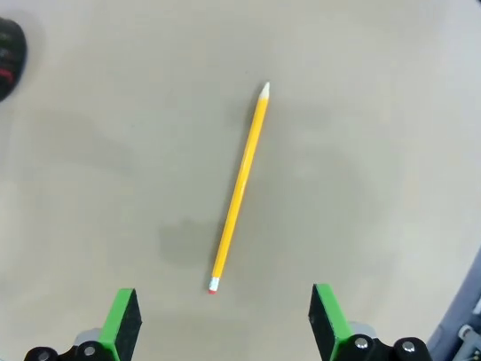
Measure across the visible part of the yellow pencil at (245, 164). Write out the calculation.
Real size ~ 18.1 cm
Opposite edges: (211, 292), (268, 83)
Apparent size = sqrt((268 - 211)**2 + (292 - 83)**2) = 217 px
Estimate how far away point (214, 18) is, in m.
0.227
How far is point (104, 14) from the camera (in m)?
0.219
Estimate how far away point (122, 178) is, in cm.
25.2
